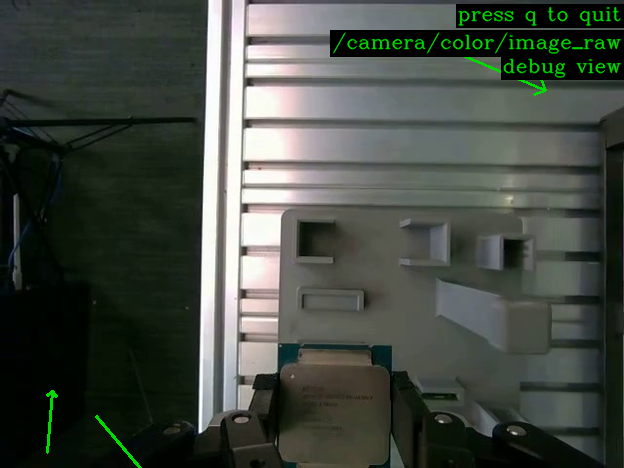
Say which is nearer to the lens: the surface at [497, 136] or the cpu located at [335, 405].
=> cpu located at [335, 405]
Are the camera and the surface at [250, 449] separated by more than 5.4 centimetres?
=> yes
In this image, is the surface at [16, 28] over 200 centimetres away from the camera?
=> no
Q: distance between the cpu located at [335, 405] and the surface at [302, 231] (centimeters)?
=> 20.1
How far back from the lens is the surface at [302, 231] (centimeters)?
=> 33.6
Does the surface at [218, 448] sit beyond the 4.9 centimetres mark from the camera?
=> yes
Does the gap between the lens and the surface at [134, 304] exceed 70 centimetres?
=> yes
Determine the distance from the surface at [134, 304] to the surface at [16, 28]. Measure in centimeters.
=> 100.7
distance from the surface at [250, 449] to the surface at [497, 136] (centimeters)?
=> 35.5
